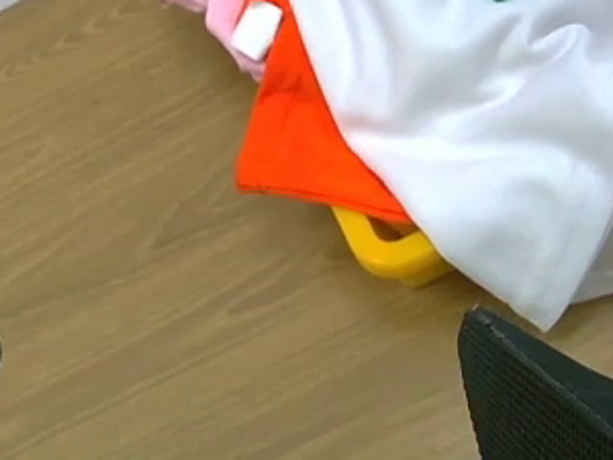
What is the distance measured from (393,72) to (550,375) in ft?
0.804

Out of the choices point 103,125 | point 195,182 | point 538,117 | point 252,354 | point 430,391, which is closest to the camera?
point 538,117

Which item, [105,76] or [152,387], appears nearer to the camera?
[152,387]

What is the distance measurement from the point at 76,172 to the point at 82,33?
0.112 meters

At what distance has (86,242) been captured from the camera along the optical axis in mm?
452

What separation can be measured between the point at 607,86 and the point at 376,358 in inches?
6.19

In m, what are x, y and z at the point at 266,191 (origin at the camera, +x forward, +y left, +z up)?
(0.363, 0.018, 0.018)

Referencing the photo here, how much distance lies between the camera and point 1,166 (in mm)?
496

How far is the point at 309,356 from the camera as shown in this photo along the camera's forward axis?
38.8 cm

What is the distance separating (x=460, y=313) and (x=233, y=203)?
137mm

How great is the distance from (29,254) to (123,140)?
88 millimetres

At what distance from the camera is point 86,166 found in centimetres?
47.7

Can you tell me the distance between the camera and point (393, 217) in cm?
33.8

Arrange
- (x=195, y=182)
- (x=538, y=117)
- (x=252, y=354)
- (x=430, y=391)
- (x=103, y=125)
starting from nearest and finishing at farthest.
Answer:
(x=538, y=117) → (x=430, y=391) → (x=252, y=354) → (x=195, y=182) → (x=103, y=125)

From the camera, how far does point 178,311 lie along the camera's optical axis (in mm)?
416

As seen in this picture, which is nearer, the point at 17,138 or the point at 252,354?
the point at 252,354

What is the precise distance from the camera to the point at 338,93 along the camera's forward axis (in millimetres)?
354

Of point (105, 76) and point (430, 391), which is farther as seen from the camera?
point (105, 76)

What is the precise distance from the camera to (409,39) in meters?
0.330

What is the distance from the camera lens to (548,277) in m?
0.322

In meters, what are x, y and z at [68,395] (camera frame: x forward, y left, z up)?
(0.411, 0.124, -0.086)

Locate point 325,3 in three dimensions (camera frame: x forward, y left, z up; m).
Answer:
(0.359, -0.008, 0.101)

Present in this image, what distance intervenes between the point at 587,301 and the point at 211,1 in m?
0.225
